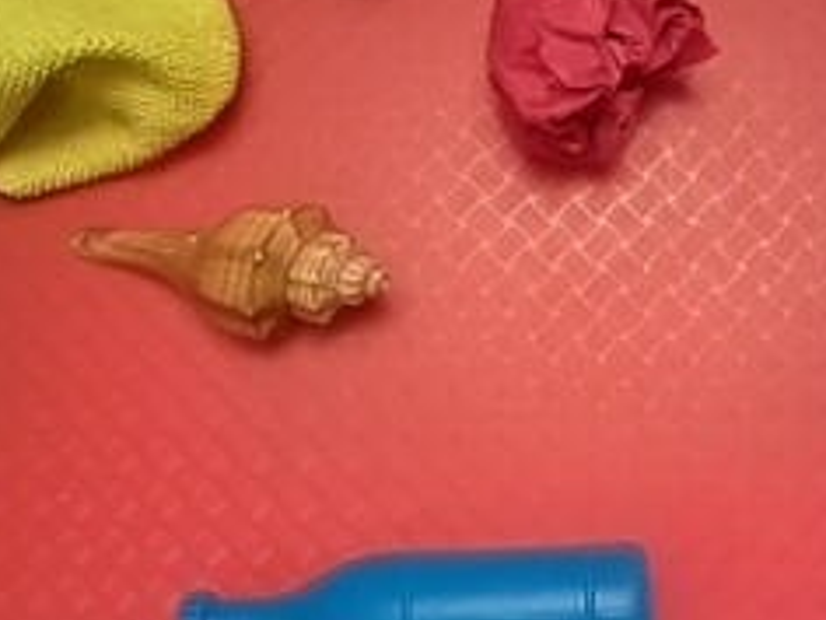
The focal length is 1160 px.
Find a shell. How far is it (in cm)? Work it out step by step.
Pixel: (264, 271)
Edges: (226, 219), (241, 334)
Span in the image = sqrt((241 - 226)^2 + (334 - 219)^2) = 116 px
Actual span: about 2.8 cm
Depth = focal length * actual span / span in the image = 1160 * 2.8 / 116 = 28.0 cm
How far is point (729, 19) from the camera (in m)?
0.30
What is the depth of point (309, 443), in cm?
29.4
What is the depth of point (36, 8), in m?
0.29
